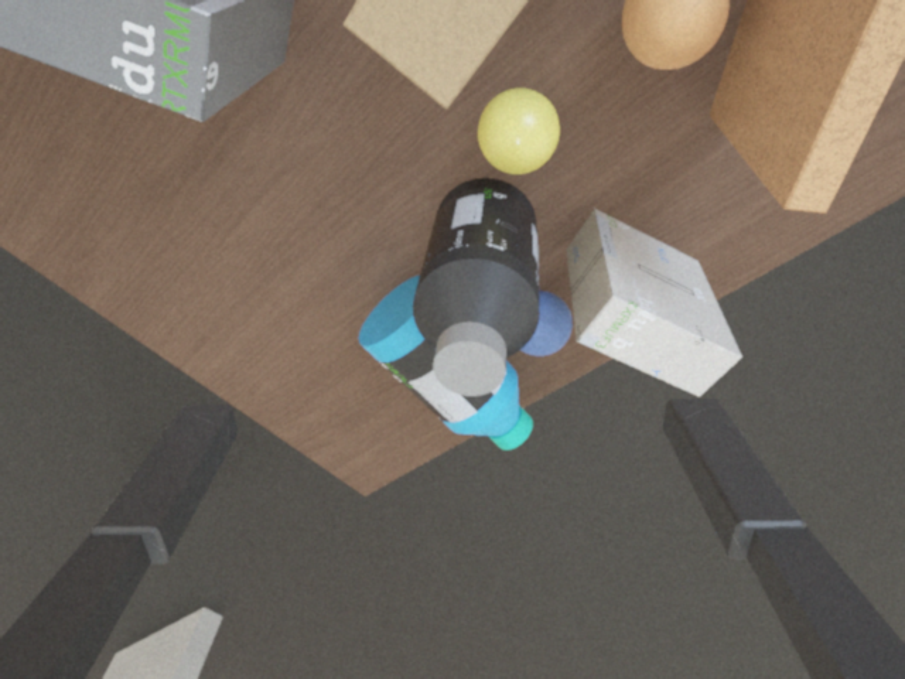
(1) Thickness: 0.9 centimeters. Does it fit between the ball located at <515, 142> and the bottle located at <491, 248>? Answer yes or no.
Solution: Yes
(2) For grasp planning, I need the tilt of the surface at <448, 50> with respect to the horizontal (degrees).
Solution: 0
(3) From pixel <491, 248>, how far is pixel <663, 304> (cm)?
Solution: 8.7
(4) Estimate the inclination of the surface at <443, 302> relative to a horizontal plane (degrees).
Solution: 57
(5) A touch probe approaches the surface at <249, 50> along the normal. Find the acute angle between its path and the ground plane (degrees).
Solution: 0
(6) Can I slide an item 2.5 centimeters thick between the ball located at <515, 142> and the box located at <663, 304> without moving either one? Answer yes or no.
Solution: Yes
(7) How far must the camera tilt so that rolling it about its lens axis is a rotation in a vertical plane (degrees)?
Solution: 52
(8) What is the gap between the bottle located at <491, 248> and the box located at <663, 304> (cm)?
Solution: 2.0
